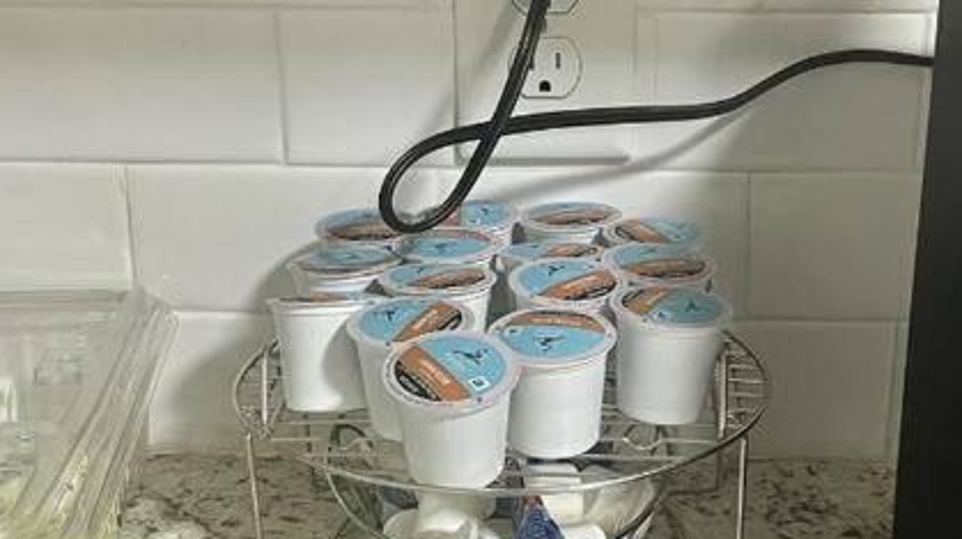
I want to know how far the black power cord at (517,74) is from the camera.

about 82cm

